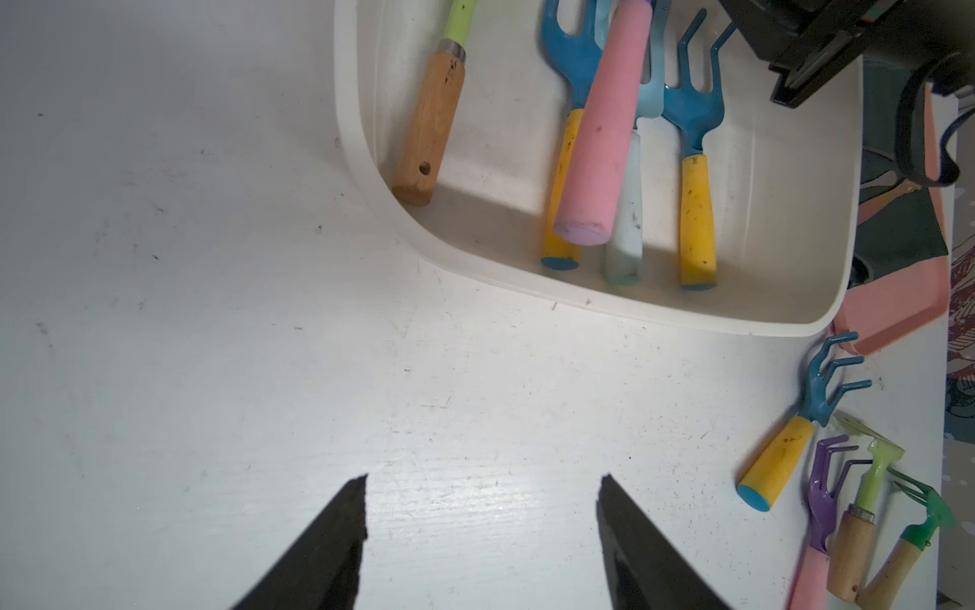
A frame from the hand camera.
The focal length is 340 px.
If someone said the camera shows the pink handle at x=597, y=166 on the gripper's left, would you agree or disagree? disagree
If the gripper ignored the item closer to the image's bottom edge, which of the yellow handle at x=767, y=477 or the pink handle at x=597, y=166 would it pick? the pink handle
When swapping the pink handle at x=597, y=166 and the yellow handle at x=767, y=477, which object travels toward the right of the frame: the yellow handle at x=767, y=477 or the pink handle at x=597, y=166? the pink handle
